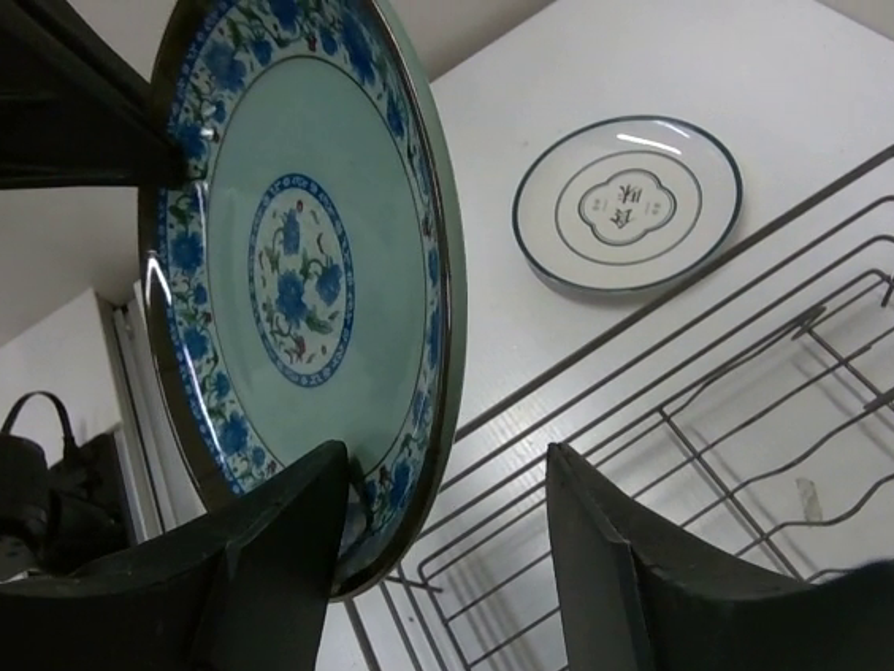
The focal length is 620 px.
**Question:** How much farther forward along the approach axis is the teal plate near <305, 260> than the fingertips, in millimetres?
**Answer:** Around 37 mm

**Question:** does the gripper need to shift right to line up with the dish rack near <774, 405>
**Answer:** Yes

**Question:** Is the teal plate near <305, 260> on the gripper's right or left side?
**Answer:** Left

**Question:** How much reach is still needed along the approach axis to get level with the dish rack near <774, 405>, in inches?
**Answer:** Around 6.6 in

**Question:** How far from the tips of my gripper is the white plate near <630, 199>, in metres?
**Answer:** Around 0.424 m

